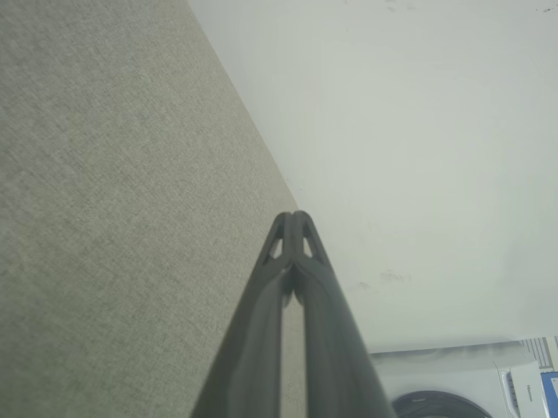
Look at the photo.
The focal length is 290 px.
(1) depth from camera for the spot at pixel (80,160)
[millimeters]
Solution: 167
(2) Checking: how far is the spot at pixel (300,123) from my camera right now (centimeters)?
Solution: 60.7
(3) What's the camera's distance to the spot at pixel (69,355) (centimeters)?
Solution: 14.3
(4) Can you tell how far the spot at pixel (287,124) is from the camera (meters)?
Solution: 0.613
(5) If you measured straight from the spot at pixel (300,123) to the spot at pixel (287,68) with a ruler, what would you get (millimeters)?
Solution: 113
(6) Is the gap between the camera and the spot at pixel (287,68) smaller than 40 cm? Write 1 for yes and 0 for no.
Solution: 0
